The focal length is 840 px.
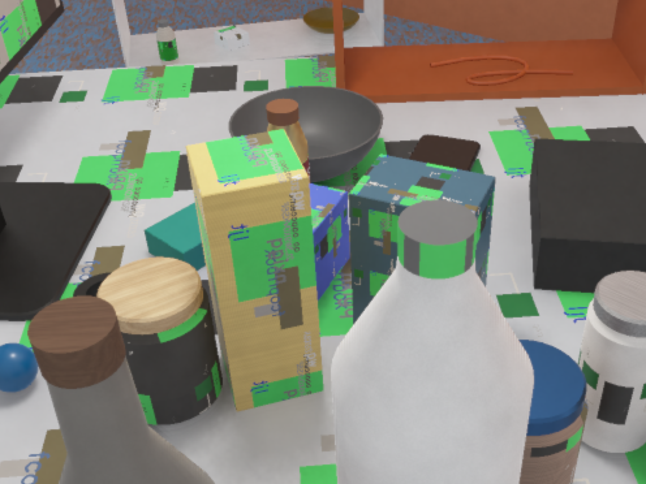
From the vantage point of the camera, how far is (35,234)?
33.67 inches

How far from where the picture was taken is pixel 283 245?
1.905 feet

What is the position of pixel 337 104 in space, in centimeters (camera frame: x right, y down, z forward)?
(1.8, -16.1, 99.1)

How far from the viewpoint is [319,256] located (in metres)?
0.74

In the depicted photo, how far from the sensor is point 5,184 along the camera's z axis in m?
0.94

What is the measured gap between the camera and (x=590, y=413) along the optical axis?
59.1 cm

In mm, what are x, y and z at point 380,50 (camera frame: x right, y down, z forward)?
(81, -267, 1180)

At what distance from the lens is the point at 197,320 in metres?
0.61

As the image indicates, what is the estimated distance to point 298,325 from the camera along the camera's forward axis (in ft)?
2.06

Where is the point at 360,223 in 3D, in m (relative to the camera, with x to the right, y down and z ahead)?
(0.029, -0.015, 0.649)

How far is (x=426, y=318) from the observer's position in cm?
32.1

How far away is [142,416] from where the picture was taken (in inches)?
12.78
